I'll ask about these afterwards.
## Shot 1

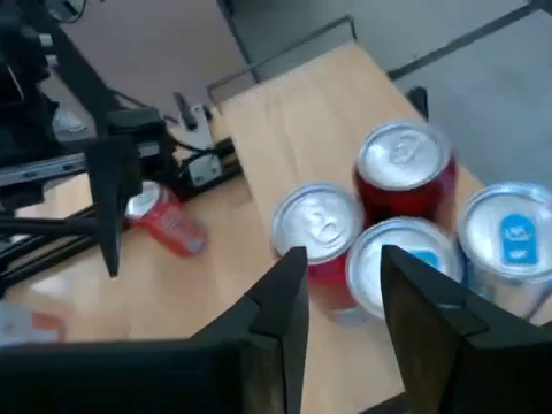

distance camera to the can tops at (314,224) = 21.1 cm
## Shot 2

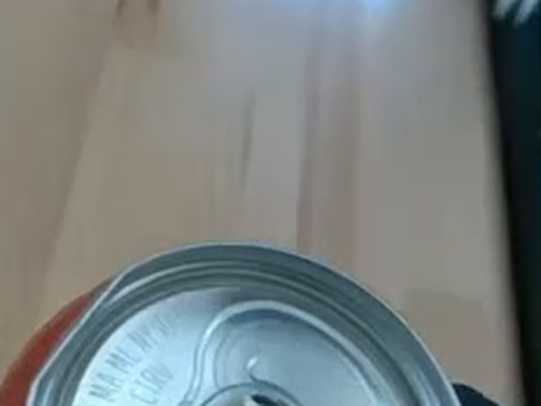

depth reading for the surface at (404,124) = 37.8 cm
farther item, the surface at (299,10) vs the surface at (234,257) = the surface at (299,10)
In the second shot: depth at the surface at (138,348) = 8.5 cm
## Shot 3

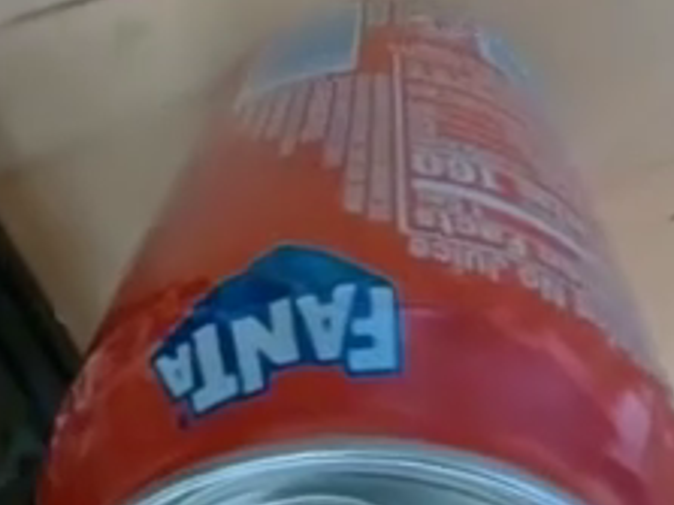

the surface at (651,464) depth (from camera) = 8.4 cm
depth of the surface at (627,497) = 8.1 cm
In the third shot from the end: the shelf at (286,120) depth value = 44.3 cm
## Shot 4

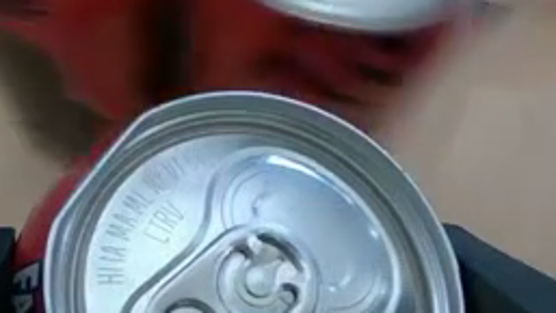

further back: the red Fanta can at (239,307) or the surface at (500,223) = the surface at (500,223)
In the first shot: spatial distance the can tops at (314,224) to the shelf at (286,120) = 25.8 cm
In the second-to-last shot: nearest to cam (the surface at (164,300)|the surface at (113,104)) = the surface at (164,300)
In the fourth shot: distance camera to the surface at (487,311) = 8.8 cm
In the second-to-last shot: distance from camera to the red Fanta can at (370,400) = 7.8 cm
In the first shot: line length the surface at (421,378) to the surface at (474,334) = 2.3 cm
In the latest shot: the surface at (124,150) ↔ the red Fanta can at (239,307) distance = 2.4 cm
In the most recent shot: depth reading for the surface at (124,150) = 8.8 cm
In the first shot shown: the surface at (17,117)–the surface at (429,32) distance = 199.6 cm
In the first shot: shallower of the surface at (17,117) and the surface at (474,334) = the surface at (474,334)
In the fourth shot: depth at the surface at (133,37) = 19.5 cm
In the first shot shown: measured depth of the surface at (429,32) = 178.9 cm
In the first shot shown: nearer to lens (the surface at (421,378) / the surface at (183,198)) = the surface at (421,378)
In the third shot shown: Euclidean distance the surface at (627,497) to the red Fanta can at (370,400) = 2.3 cm
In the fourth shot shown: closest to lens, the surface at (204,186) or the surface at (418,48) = the surface at (204,186)
